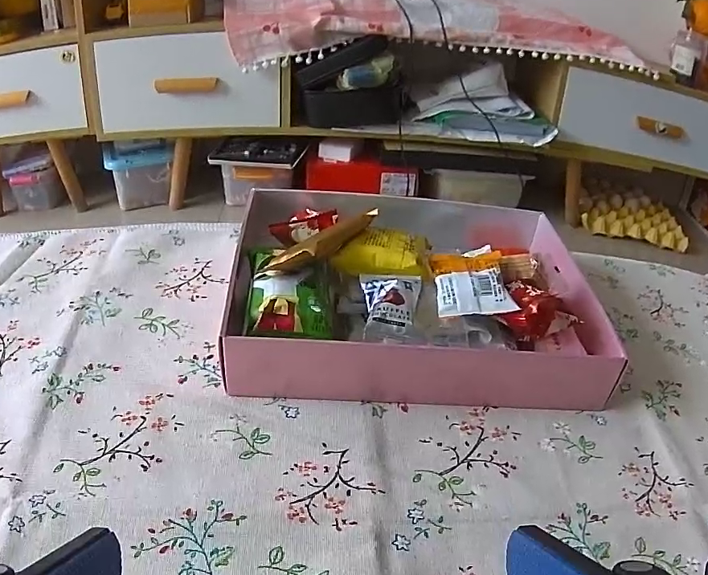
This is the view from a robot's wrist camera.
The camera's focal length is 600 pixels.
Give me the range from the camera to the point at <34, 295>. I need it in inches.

16.7

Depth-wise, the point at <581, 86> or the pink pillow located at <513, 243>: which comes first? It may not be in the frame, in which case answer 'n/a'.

n/a

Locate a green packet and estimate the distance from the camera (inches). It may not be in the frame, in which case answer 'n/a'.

<290, 304>, 13.9 in

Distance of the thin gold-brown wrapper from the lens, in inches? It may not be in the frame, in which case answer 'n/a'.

14.7

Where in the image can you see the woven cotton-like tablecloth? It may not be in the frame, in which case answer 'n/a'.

<124, 425>

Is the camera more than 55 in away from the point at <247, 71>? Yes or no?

no

